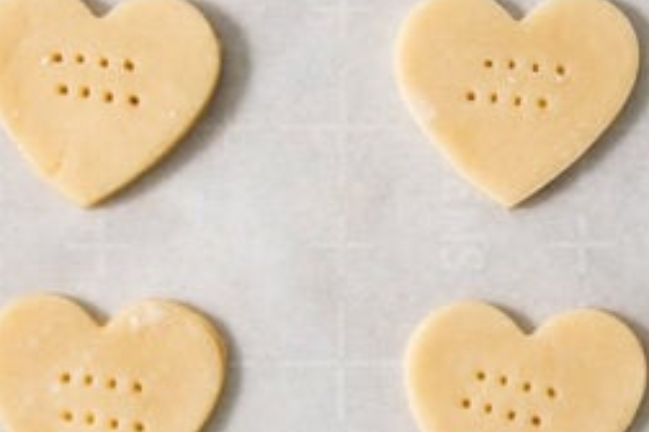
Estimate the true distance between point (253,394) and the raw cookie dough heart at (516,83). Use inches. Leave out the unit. 3.4
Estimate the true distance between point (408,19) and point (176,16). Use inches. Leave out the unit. 1.9
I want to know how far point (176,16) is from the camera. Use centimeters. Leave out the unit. 69.0
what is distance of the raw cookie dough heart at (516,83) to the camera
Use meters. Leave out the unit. 0.691
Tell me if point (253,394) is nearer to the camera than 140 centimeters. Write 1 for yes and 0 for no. 1
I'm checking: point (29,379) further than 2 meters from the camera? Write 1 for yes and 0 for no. 0
